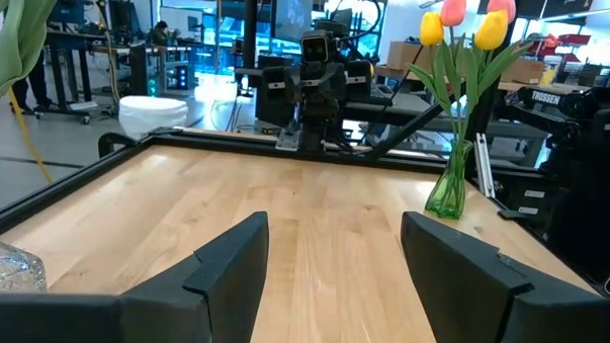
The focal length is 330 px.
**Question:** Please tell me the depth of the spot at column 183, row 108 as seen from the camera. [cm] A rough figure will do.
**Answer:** 240

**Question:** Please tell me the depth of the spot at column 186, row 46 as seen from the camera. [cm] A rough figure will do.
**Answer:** 443

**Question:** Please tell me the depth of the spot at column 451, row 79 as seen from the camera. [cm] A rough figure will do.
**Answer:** 48

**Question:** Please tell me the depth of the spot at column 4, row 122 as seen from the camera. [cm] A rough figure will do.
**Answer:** 348

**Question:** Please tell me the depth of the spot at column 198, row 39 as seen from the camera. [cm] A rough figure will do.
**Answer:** 447

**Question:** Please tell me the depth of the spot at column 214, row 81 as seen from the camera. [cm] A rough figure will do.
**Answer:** 455

